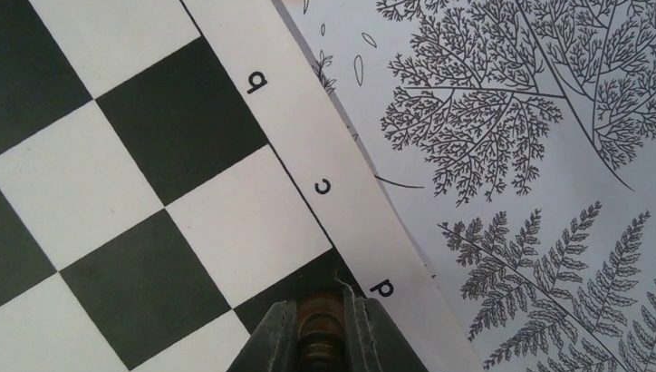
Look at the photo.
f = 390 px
[INFO] pixel 598,199 to pixel 8,178 straight line (centimetres): 18.4
[INFO] distance from camera to pixel 278,214 (centimetres): 11.9
[INFO] depth at pixel 598,199 (centimetres): 13.0
[INFO] greater camera distance (pixel 523,307, pixel 50,24): pixel 523,307
